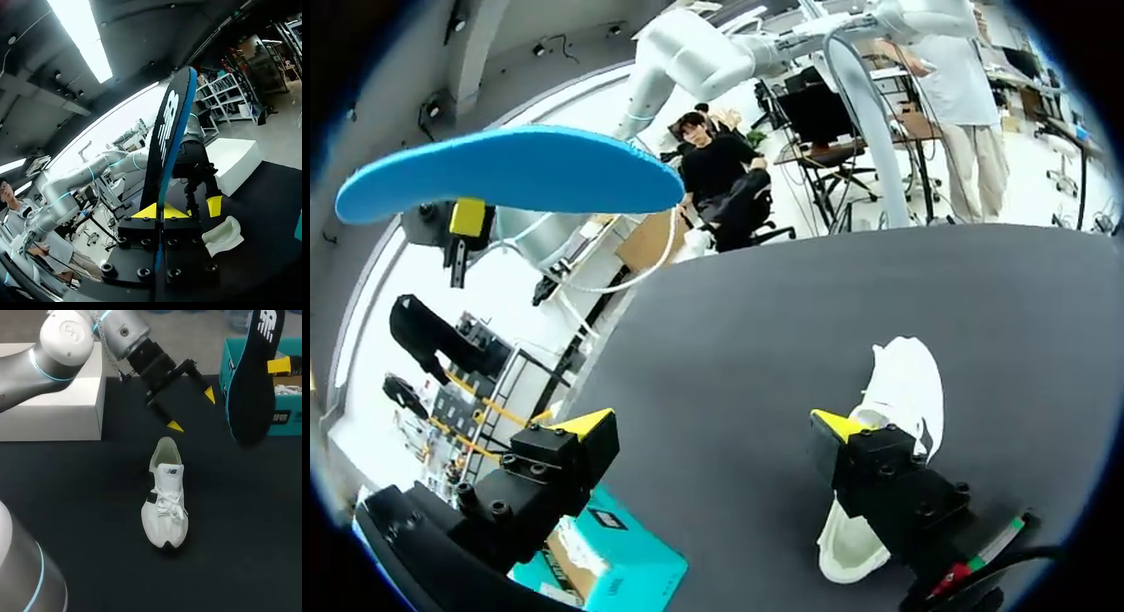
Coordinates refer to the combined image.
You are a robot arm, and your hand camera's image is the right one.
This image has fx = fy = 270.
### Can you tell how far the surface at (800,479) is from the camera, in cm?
28.7cm.

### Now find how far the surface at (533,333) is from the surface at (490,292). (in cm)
67.4cm.

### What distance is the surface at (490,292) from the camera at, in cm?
209.6cm.

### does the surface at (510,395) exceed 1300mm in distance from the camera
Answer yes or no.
Yes.

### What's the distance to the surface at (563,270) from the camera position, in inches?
95.9in.

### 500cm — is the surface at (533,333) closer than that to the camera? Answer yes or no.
Yes.

